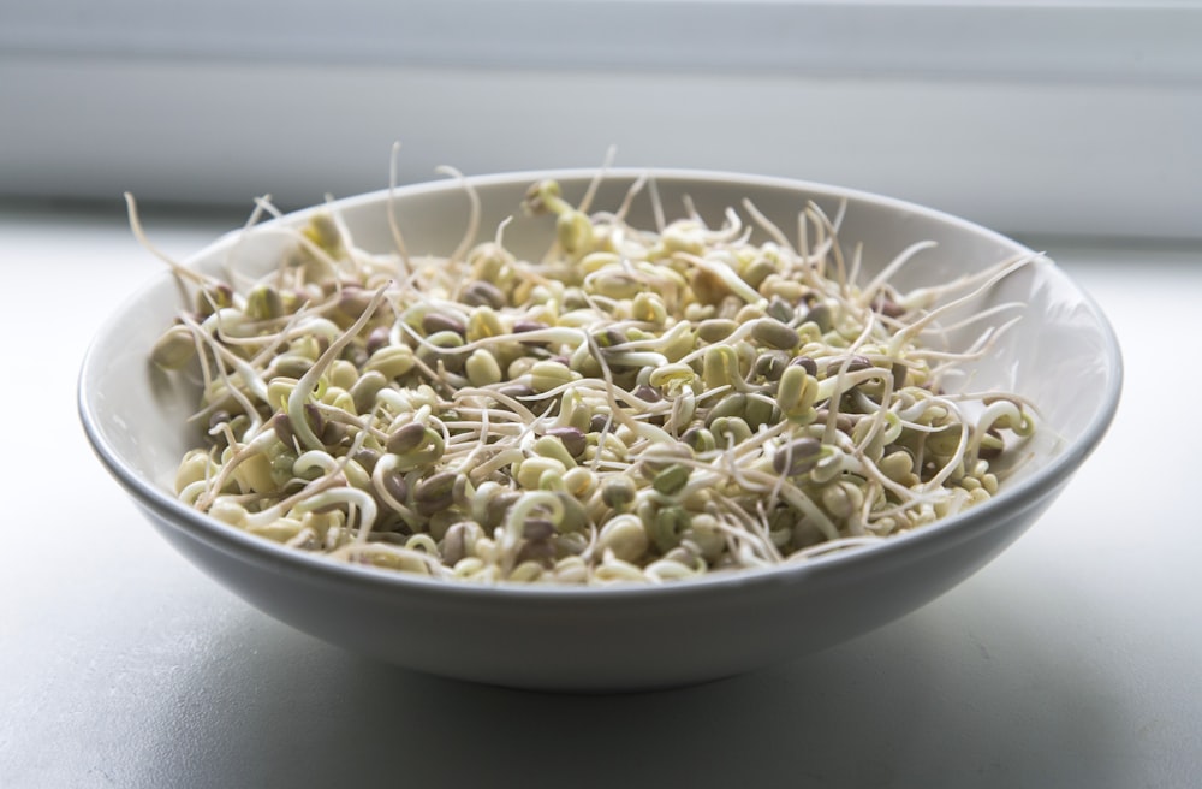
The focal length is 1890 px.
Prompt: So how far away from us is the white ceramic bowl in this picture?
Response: Its depth is about 261 mm.

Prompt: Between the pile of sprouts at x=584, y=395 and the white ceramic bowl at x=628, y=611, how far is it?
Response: I'd say 84 mm.

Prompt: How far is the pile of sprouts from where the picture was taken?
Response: It's 339 mm away.

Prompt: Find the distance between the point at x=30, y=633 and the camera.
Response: The camera is 352 mm from the point at x=30, y=633.

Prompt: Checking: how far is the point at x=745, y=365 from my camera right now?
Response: Roughly 342 mm from the viewpoint.

